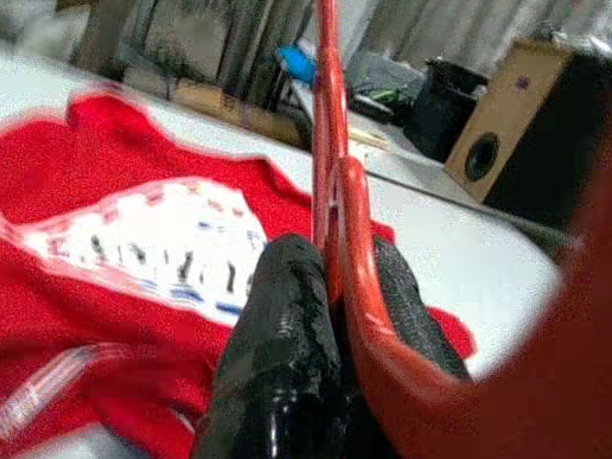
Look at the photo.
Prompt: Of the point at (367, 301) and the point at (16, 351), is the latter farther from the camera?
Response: Yes.

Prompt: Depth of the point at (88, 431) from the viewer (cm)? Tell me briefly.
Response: About 24.1 cm.

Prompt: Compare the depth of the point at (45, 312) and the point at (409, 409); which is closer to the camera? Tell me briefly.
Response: It's the point at (409, 409).

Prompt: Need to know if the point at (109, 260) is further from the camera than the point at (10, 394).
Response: Yes.

